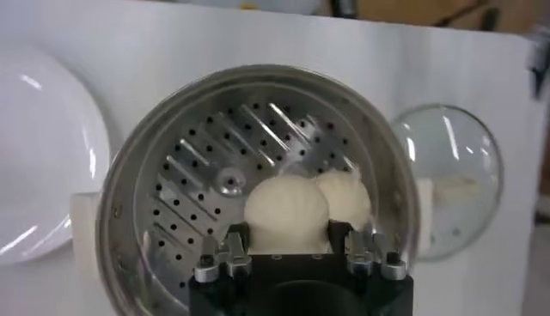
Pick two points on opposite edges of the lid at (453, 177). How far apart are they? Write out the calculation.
Real size ≈ 27.5 cm
Edge pixels: (440, 105), (467, 245)
Apparent size = sqrt((467 - 440)^2 + (245 - 105)^2) = 143 px
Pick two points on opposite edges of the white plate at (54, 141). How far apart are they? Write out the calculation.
Real size ≈ 26.7 cm
Edge pixels: (54, 60), (54, 248)
Apparent size = 248 - 60 = 188 px
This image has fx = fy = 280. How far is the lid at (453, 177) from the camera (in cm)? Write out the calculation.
Depth = focal length * real size / apparent size = 280 * 27.5 / 143 = 53.8 cm
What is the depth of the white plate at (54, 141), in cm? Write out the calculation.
Depth = focal length * real size / apparent size = 280 * 26.7 / 188 = 39.8 cm
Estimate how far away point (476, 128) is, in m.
0.527
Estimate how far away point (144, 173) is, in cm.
30.0
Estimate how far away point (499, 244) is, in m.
0.562
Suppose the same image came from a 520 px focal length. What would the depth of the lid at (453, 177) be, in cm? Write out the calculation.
Depth = focal length * real size / apparent size = 520 * 27.5 / 143 = 100.0 cm
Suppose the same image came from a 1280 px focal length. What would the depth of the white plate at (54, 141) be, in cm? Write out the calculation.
Depth = focal length * real size / apparent size = 1280 * 26.7 / 188 = 181.8 cm
